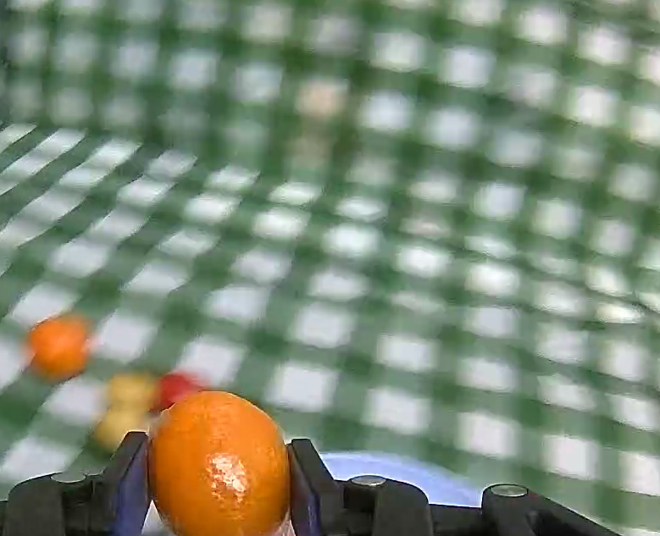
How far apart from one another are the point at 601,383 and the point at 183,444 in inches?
16.44

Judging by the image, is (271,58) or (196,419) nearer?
(196,419)

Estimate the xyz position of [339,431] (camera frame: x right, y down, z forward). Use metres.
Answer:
(0.007, 0.098, 0.374)

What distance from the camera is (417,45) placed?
21.67 inches

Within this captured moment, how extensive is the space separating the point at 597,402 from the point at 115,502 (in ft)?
1.389

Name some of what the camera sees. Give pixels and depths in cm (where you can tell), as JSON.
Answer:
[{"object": "orange", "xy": [219, 472], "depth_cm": 12.2}, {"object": "blue plate", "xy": [404, 472]}]

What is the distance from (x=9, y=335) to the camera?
376 mm

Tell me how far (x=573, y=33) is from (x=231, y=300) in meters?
0.393

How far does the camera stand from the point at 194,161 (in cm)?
60.7

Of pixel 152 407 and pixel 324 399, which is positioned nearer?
pixel 152 407

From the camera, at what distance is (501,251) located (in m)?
0.578

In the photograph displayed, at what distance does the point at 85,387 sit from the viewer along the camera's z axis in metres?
0.364

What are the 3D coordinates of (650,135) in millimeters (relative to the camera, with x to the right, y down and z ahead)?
(310, -127, 542)

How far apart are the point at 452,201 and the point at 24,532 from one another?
0.565 meters

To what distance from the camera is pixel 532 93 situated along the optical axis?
552 millimetres

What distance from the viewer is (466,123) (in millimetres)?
570

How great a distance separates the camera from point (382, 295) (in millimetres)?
493

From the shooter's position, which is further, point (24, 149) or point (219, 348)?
point (24, 149)
